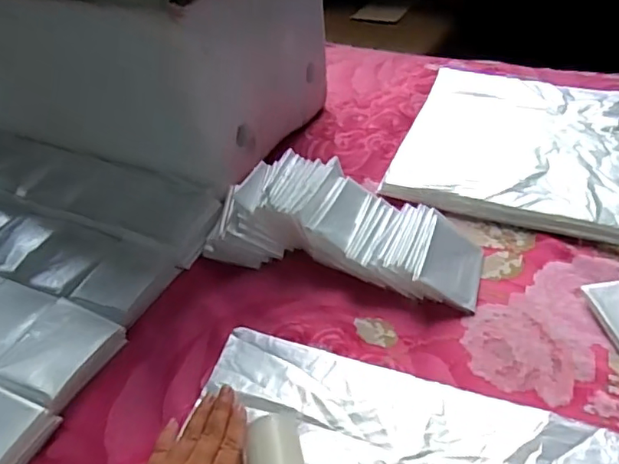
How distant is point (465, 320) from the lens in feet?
1.657

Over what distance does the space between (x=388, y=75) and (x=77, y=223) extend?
511 mm

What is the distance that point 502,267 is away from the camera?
0.550 meters

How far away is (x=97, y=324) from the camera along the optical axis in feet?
1.695

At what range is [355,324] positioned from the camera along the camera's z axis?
0.514m

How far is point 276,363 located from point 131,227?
219 millimetres

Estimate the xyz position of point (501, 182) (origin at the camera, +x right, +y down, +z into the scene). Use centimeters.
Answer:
(21.6, -5.6, 62.4)

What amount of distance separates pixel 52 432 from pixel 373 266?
0.300 m

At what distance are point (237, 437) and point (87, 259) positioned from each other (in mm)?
254

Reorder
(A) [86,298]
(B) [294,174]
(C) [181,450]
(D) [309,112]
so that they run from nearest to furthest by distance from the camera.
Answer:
(C) [181,450], (A) [86,298], (B) [294,174], (D) [309,112]

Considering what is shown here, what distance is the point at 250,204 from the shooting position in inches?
22.92

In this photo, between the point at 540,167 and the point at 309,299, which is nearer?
the point at 309,299

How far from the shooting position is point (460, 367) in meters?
0.468

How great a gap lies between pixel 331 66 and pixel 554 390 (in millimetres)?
632

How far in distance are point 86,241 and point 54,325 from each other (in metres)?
0.105

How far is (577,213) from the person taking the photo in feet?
1.872

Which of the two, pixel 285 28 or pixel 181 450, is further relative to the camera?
pixel 285 28

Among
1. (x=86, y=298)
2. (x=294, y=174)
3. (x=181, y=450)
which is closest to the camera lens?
(x=181, y=450)

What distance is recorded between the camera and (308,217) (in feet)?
1.831

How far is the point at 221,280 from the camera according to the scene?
562 mm

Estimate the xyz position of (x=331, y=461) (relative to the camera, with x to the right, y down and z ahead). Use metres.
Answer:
(0.016, 0.167, 0.411)

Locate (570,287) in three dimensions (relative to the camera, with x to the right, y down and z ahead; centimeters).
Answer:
(24.6, 5.2, 51.9)

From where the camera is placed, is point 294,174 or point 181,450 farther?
point 294,174
